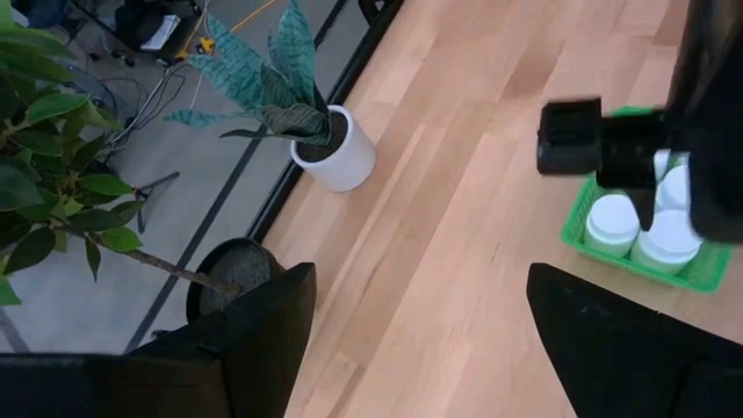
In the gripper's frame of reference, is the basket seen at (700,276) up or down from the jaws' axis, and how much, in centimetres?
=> It's 9.7cm down.
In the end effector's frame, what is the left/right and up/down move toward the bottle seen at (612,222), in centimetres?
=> Shift 18.2cm right and 5.6cm down.
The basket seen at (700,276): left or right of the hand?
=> right
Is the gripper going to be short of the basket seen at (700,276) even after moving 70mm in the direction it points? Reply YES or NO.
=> YES
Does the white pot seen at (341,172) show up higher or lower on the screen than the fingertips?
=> In the image, the white pot seen at (341,172) appears higher than the fingertips.
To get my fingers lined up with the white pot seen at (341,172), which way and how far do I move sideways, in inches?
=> Probably 2.1in left.
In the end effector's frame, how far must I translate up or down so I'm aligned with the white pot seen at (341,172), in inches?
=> You'd move 2.5in down.
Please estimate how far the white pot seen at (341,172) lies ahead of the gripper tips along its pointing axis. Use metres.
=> The white pot seen at (341,172) is 0.382m ahead.
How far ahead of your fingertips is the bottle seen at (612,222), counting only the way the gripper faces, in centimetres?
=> Still 18.7cm.
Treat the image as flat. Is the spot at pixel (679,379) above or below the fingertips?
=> The spot at pixel (679,379) appears below the fingertips in the image.
